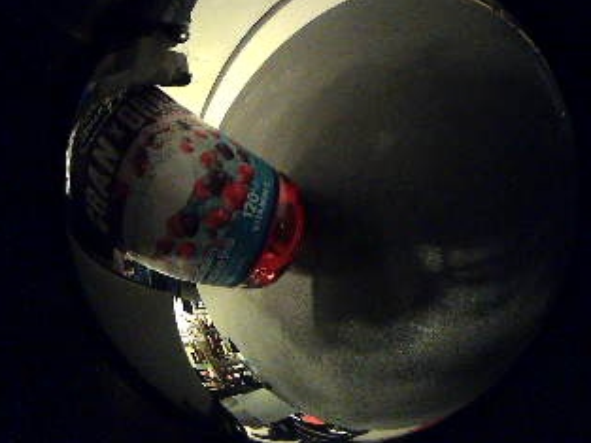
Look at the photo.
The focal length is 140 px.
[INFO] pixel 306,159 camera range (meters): 0.096
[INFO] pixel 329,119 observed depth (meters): 0.084
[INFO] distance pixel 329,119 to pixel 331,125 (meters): 0.007
